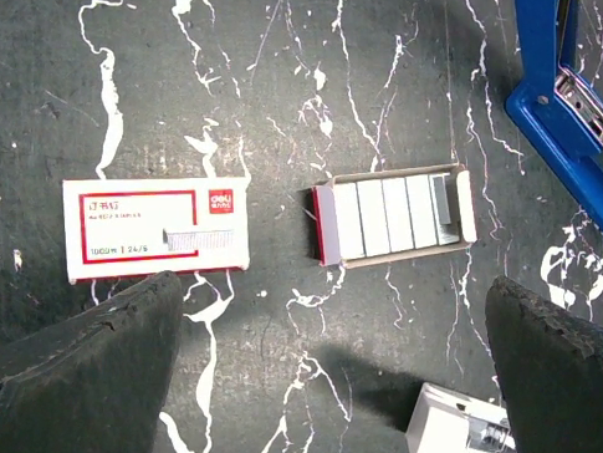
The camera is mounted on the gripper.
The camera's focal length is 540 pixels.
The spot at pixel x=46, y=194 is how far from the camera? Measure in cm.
21.8 centimetres.
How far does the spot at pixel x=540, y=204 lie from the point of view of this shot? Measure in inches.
11.2 inches.
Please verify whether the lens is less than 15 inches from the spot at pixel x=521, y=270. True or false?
True.
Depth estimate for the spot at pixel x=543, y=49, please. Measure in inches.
9.2 inches.
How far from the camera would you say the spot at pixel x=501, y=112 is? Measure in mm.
278 millimetres.
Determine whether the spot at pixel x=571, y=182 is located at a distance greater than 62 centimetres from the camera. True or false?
False.
